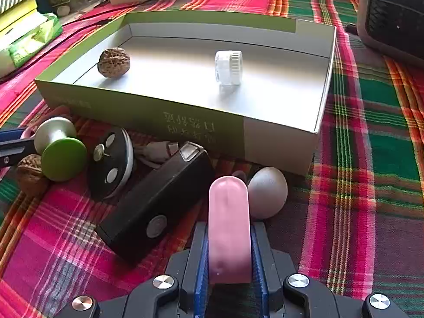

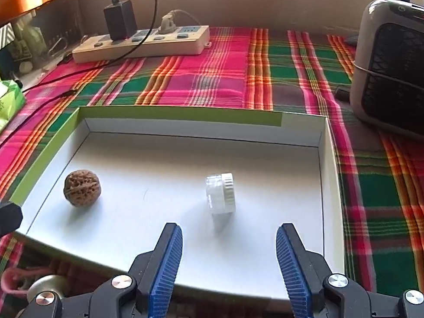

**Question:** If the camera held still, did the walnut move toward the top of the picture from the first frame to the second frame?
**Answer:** no

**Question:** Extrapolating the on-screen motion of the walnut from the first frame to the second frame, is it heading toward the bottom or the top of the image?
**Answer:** the bottom

